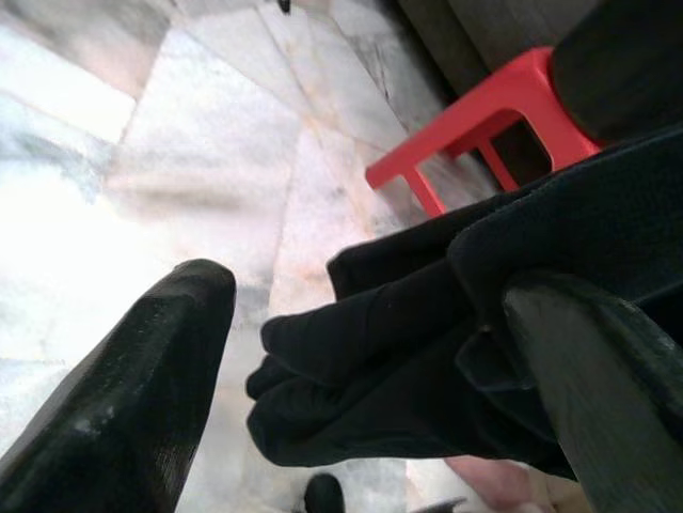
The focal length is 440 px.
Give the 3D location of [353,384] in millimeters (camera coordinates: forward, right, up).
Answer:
(185, 4, -54)

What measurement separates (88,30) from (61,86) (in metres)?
0.132

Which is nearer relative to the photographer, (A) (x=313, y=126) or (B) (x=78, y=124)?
(B) (x=78, y=124)

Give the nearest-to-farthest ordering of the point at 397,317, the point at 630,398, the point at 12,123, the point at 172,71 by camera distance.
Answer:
the point at 630,398
the point at 397,317
the point at 12,123
the point at 172,71

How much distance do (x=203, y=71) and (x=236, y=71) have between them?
2.72 inches

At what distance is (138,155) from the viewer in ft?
2.336

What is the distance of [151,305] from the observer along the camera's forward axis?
7.0 centimetres

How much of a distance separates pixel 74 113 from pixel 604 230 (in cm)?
79.7

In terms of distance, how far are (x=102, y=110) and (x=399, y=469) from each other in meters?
0.783

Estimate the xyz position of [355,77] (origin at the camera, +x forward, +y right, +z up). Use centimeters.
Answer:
(105.5, 2.8, 44.0)

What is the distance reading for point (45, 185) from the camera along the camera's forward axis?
2.057ft

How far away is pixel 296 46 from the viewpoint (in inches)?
38.79

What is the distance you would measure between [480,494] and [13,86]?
1.041 meters

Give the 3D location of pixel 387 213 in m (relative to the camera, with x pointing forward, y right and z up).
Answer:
(0.957, 0.096, 0.098)

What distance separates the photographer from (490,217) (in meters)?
0.104

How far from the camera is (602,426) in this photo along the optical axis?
0.069m

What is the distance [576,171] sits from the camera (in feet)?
0.305

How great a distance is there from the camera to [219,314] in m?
0.086

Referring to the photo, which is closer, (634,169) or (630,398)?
(630,398)

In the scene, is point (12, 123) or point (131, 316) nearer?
point (131, 316)

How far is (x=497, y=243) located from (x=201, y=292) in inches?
2.59

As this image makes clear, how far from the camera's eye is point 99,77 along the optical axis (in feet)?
2.381

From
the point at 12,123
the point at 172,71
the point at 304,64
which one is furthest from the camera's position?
the point at 304,64
